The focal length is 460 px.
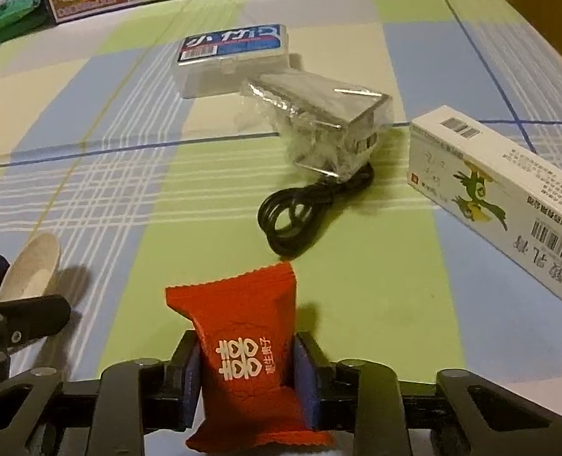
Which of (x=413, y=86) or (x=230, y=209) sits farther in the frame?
(x=413, y=86)

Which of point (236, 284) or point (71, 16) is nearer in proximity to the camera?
point (236, 284)

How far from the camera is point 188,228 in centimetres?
23.6

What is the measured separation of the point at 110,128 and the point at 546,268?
0.293 m

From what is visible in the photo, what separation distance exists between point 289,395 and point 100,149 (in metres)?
0.240

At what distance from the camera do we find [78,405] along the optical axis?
0.263 ft

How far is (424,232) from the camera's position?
216 mm

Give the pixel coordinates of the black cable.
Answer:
(305, 205)

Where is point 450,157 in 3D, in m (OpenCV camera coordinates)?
(0.079, -0.032, 0.205)

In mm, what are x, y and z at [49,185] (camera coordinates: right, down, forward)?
(-153, -29, 282)

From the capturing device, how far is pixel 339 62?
0.347 m

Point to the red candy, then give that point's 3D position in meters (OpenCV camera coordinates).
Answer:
[248, 361], at (-0.009, 0.038, 0.129)

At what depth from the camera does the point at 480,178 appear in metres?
0.194

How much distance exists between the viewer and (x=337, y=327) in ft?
0.605

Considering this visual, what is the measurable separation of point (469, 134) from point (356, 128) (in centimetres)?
5.5

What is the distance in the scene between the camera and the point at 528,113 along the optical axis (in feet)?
0.908

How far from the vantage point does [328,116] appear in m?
0.218

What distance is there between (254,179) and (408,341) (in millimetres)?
128

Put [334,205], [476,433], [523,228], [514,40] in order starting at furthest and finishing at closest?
[514,40] → [334,205] → [523,228] → [476,433]
